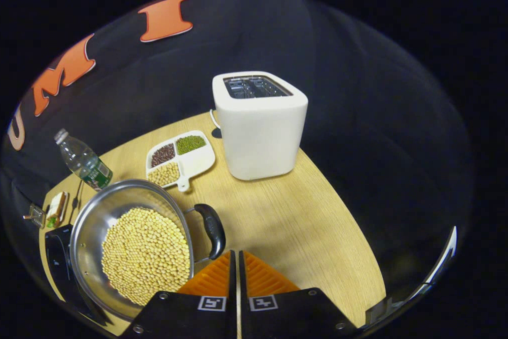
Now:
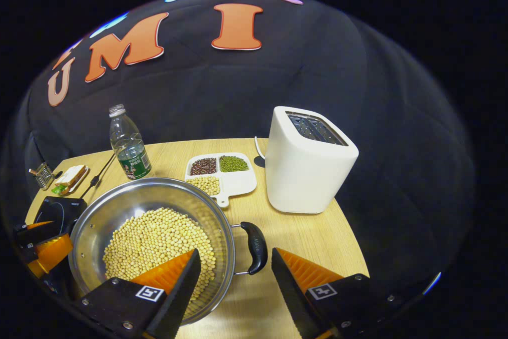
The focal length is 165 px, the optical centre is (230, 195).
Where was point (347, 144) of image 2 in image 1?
[292, 94]
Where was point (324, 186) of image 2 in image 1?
[282, 142]
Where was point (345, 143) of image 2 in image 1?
[290, 93]
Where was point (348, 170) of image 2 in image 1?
[302, 120]
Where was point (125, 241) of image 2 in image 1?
[113, 249]
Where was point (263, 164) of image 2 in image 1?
[220, 135]
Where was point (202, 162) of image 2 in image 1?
[160, 152]
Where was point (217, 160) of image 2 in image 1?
[174, 145]
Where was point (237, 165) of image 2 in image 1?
[194, 143]
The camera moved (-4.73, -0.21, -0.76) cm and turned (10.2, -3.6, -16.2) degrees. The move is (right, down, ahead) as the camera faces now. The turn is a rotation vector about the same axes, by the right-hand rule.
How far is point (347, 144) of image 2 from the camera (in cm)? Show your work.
In image 1: (292, 94)
Lens distortion: too large to triangulate
Depth ~ 19.7 cm
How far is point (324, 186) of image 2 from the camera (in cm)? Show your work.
In image 1: (282, 142)
Lens distortion: too large to triangulate
Depth ~ 23.7 cm
